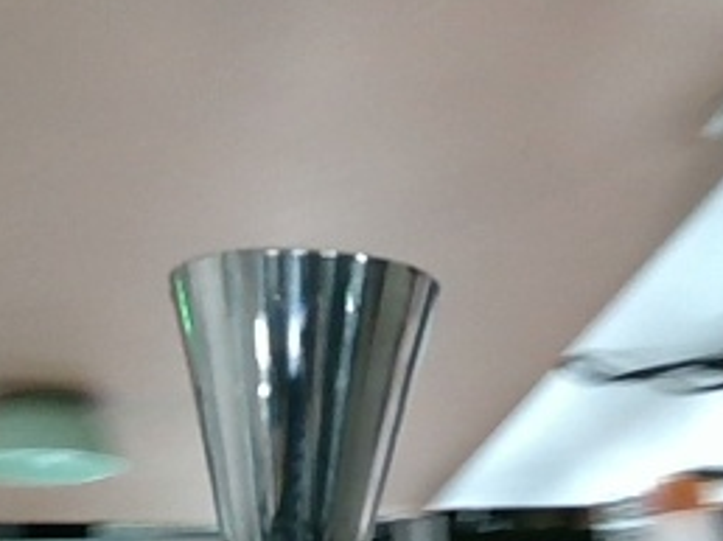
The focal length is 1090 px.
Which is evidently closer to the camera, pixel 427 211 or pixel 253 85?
pixel 253 85

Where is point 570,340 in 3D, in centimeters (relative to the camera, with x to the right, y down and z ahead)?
(16.1, 5.4, 84.3)

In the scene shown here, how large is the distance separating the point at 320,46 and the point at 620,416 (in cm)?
73.7

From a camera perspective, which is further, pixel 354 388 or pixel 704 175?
pixel 704 175

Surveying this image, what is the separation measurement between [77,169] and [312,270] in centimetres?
42.0

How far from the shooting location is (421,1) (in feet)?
1.373

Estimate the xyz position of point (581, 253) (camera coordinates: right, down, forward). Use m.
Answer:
(0.135, -0.011, 0.670)

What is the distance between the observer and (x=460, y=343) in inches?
33.08

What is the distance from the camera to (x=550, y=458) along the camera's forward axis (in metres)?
1.275

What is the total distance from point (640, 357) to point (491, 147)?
414 mm

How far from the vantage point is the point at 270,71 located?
0.464 metres

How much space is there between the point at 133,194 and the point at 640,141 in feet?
0.856

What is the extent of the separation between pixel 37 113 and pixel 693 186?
0.340 metres

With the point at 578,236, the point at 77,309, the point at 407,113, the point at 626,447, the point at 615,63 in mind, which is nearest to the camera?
the point at 615,63

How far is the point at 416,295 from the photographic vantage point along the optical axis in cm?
15.9

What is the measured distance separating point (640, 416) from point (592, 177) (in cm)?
57.7

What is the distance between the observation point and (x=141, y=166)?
1.783ft

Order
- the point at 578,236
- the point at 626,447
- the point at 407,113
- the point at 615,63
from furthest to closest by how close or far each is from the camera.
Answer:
the point at 626,447, the point at 578,236, the point at 407,113, the point at 615,63

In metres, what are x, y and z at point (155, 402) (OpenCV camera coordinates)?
(-0.184, 0.117, 0.975)

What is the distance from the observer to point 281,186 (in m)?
0.569

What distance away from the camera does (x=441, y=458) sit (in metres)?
1.251

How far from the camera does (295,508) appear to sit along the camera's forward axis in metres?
0.151

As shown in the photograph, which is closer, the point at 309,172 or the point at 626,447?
the point at 309,172
